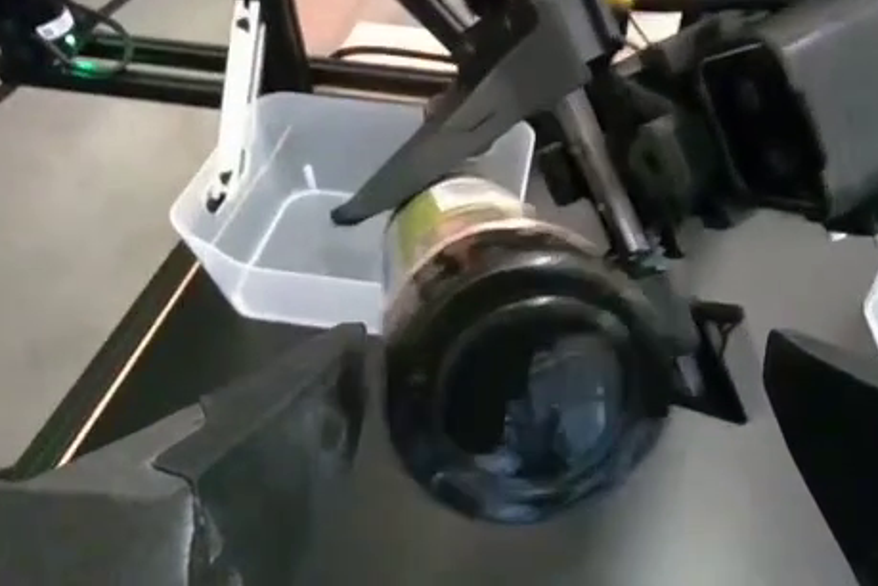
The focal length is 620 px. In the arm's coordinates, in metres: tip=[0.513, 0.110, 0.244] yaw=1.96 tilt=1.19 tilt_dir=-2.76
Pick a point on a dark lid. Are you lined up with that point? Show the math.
Dark lid: at (528, 397)
Spot straight below the gripper: (573, 350)
Gap right in the picture ~ -0.009 m
Gap up in the picture ~ -0.014 m
Picture right, in the arm's axes = (cos(yaw), sin(yaw)) = (cos(1.96), sin(1.96)) = (-0.379, 0.925)
Picture up, in the arm's axes = (-sin(yaw), cos(yaw)) = (-0.925, -0.379)
Move = gap right * picture right + gap up * picture up = -0.009 * (-0.379, 0.925) + (-0.014) * (-0.925, -0.379) = (0.016, -0.003) m
Target = tip + move = (0.513, 0.110) + (0.016, -0.003) = (0.529, 0.107) m
Distance to move = sqrt(0.016**2 + (-0.003)**2) = 0.016 m
Lined up (within 0.02 m)? 0.016 < 0.02, so yes
